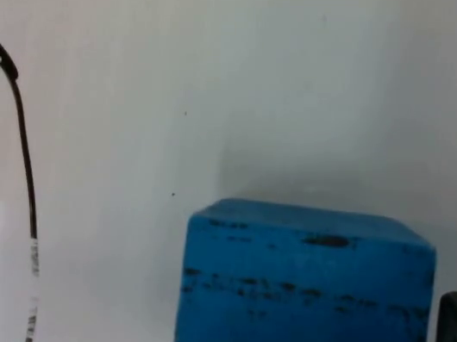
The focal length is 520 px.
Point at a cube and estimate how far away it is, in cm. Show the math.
Position in the image: (302, 294)
Opposite edges: (181, 286), (429, 315)
Apparent size = sqrt((429 - 181)^2 + (315 - 286)^2) = 250 px
Real size ≈ 4.9 cm
Distance = focal length * real size / apparent size = 520 * 4.9 / 250 = 10.2 cm
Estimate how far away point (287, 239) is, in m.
0.105
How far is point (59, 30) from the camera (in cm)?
15.9
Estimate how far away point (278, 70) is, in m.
0.154
